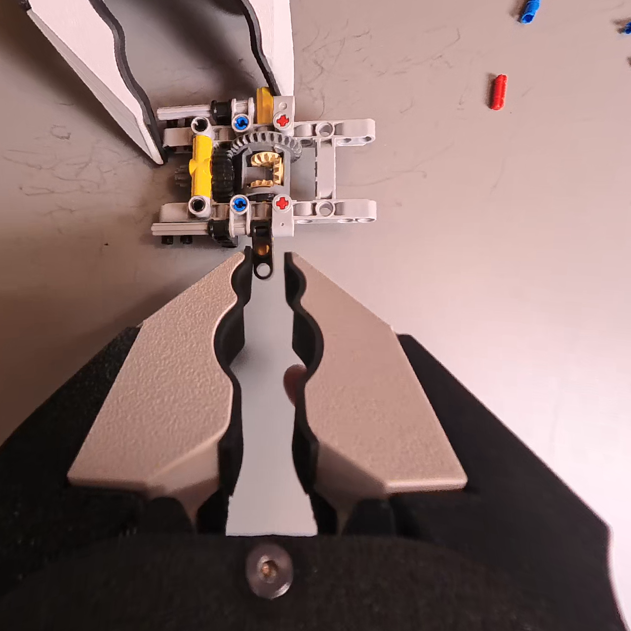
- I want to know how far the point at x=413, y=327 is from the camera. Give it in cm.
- The depth is 18.1 centimeters.
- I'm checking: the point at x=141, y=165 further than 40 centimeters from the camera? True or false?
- False
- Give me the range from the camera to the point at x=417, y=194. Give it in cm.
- Roughly 18.3 centimeters.
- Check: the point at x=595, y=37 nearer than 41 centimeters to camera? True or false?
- True
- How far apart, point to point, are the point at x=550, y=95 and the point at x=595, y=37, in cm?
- roughly 3.7 centimeters
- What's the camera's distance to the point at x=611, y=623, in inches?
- It's about 2.2 inches away.
